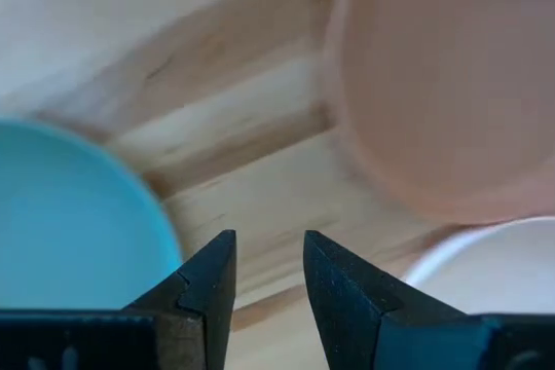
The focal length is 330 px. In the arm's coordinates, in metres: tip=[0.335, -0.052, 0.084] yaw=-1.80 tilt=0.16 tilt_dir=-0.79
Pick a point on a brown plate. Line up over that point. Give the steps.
Brown plate: pixel (447, 103)
Where the gripper would land: (247, 185)
Offset right in the image ≈ 0.120 m
Offset up in the image ≈ 0.049 m
Image right, in the arm's axes = (cos(yaw), sin(yaw)) = (cos(-1.80), sin(-1.80)) = (-0.227, -0.974)
Image up, in the arm's axes = (-sin(yaw), cos(yaw)) = (0.974, -0.227)
Move = offset right × image right + offset up × image up = 0.120 × (-0.227, -0.974) + 0.049 × (0.974, -0.227) = (0.020, -0.128) m
Target = tip + move = (0.335, -0.052) + (0.020, -0.128) = (0.355, -0.180) m
Length of the move = √(0.020² + (-0.128)²) = 0.130 m
Lined up before the move (within 0.02 m)? 0.130 ≥ 0.02, so no
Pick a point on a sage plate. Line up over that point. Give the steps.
Sage plate: pixel (15, 215)
Where the gripper would land: (247, 185)
Offset right in the image ≈ -0.139 m
Offset up in the image ≈ -0.015 m
Image right, in the arm's axes = (cos(yaw), sin(yaw)) = (cos(-1.80), sin(-1.80)) = (-0.227, -0.974)
Image up, in the arm's axes = (-sin(yaw), cos(yaw)) = (0.974, -0.227)
Move = offset right × image right + offset up × image up = -0.139 × (-0.227, -0.974) + (-0.015) × (0.974, -0.227) = (0.017, 0.139) m
Target = tip + move = (0.335, -0.052) + (0.017, 0.139) = (0.352, 0.087) m
Length of the move = √(0.017² + 0.139²) = 0.140 m
Lined up before the move (within 0.02 m)? 0.140 ≥ 0.02, so no
